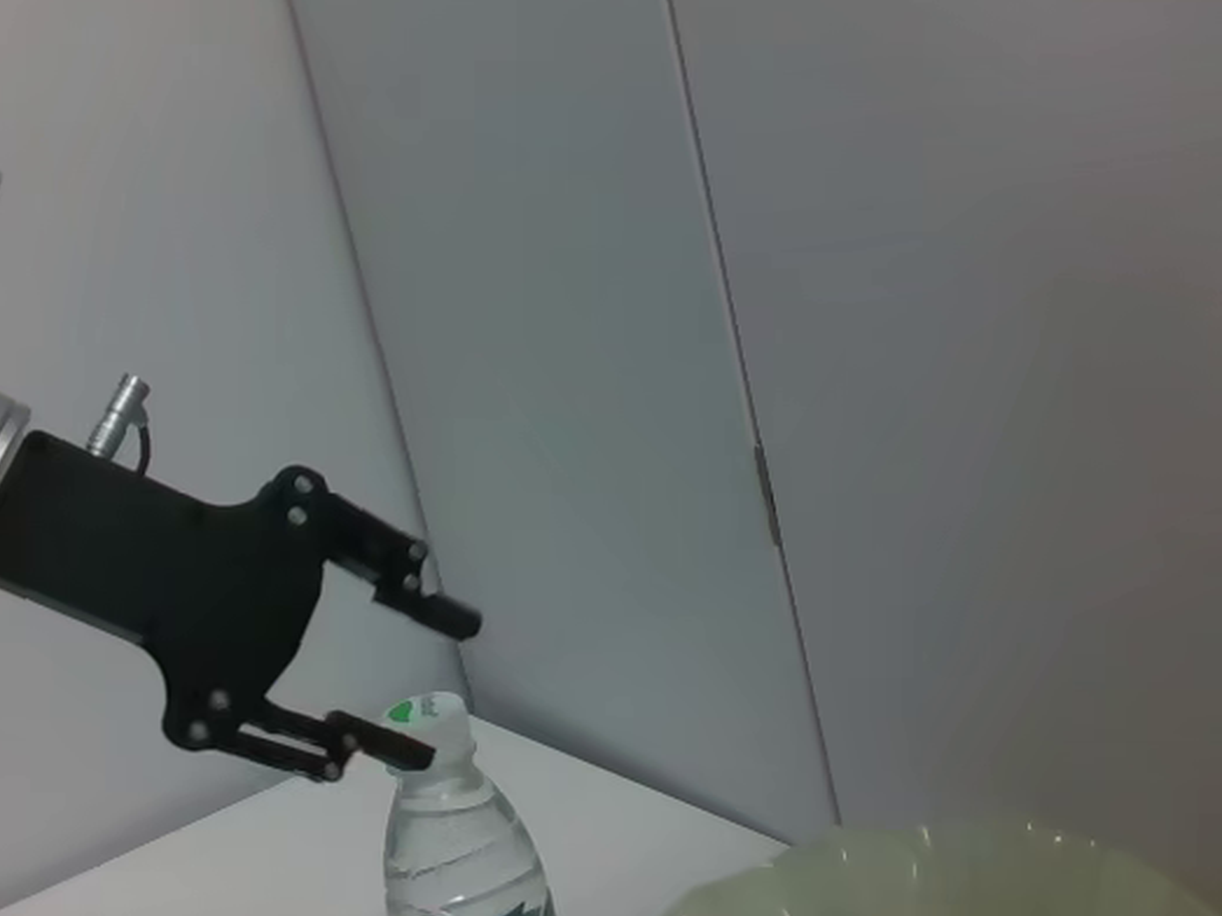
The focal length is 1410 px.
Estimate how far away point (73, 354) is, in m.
0.857
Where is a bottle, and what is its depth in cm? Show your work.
Position in the image: (468, 889)
Edge pixels: (385, 880), (533, 847)
Span in the image = √((533 - 385)² + (880 - 847)²) = 152 px
Real span ≈ 5.4 cm
Depth = focal length · real span / span in the image = 1410 · 5.4 / 152 = 50.1 cm
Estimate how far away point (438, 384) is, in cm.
88.8
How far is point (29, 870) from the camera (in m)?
0.876
